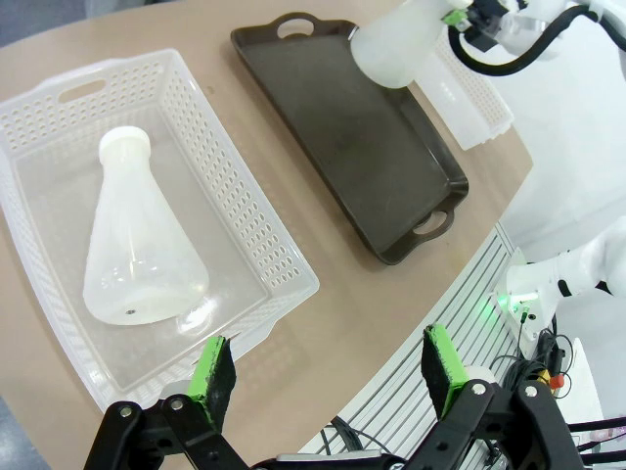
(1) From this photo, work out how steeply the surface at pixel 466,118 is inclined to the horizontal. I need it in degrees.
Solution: 84
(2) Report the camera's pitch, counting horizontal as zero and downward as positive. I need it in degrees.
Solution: 55
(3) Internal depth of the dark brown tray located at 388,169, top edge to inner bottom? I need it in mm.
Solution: 23
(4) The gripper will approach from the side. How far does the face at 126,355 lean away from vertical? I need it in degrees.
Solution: 89
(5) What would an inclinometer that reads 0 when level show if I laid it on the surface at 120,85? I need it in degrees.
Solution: 85
